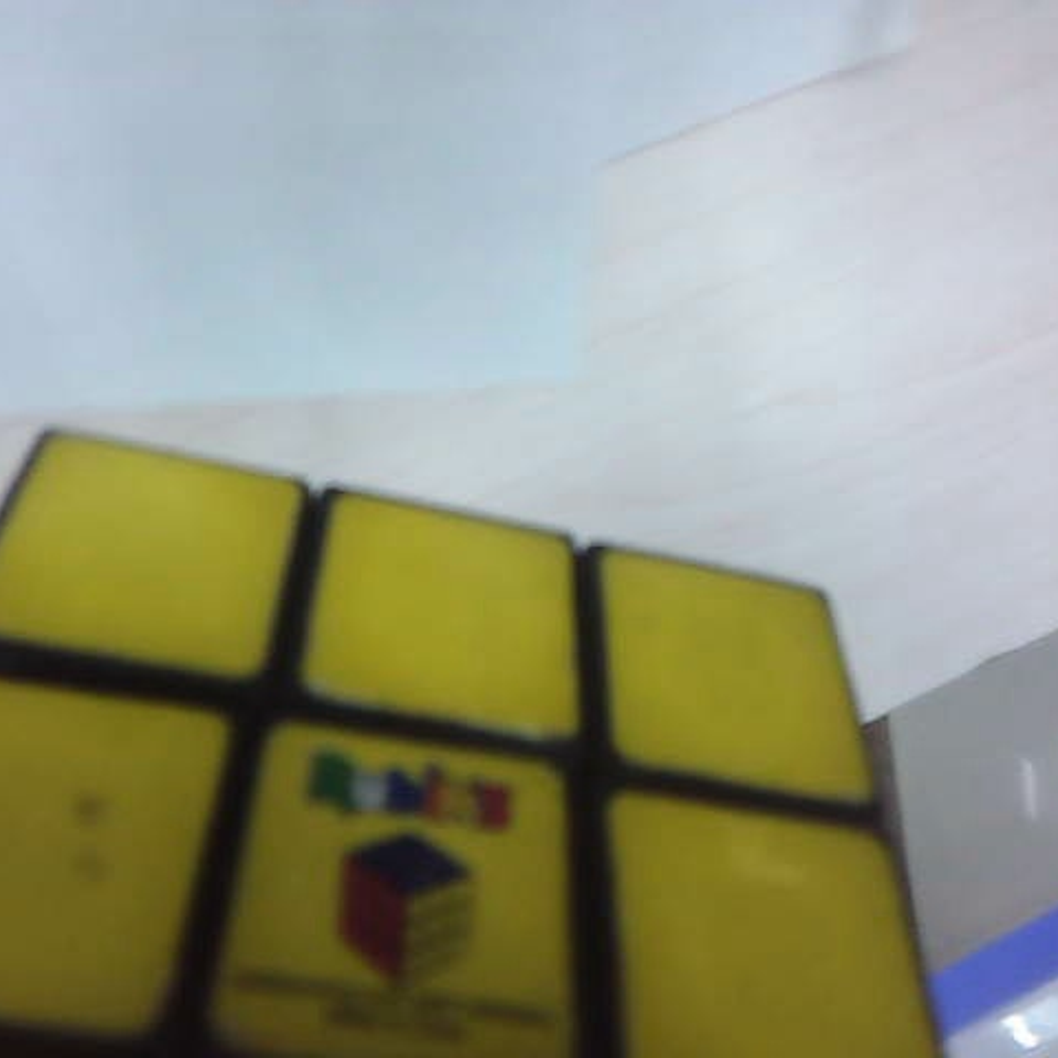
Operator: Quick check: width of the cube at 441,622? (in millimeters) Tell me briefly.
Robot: Measured across, the cube at 441,622 comes to 17 mm.
